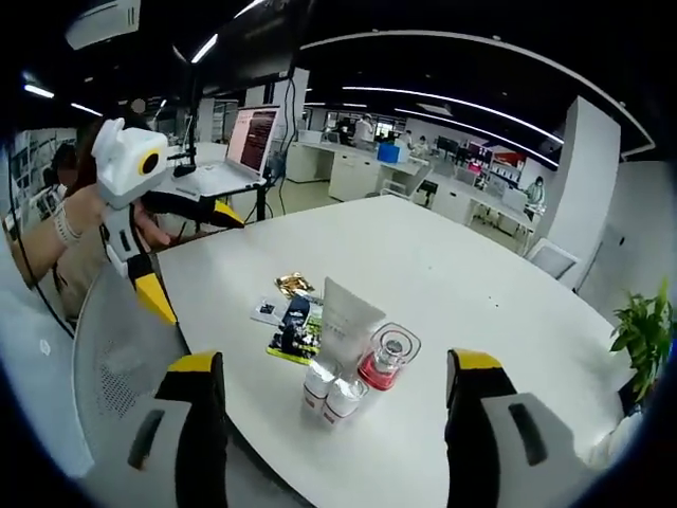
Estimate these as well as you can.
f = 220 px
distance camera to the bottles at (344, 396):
163 mm
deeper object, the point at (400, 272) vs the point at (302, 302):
The point at (400, 272)
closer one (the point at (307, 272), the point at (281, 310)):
The point at (281, 310)
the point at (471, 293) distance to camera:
509 mm
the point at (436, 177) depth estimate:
2558 mm
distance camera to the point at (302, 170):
3500 mm
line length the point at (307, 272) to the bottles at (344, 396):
351 mm
